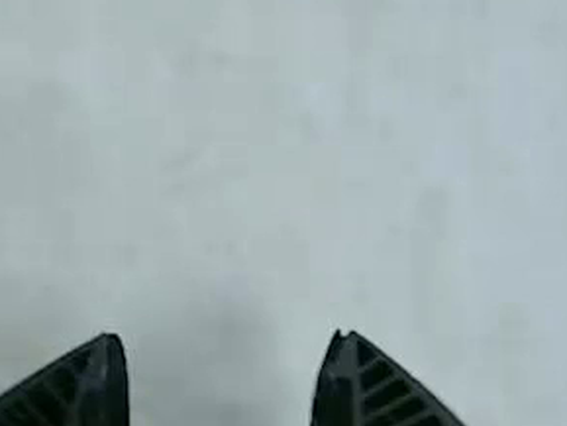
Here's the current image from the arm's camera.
The spot at pixel column 299, row 193 sits 22.2 centimeters from the camera.
The camera is separated from the spot at pixel column 516, row 165 by 23.5 centimeters.
The spot at pixel column 299, row 193 lies at a distance from the spot at pixel column 516, row 165 of about 5.8 centimeters.
The real-world distance between the spot at pixel column 167, row 128 and the spot at pixel column 481, row 254 is approximately 8.5 centimeters.
The scene depth at the spot at pixel column 463, row 181 is 23.2 centimeters.
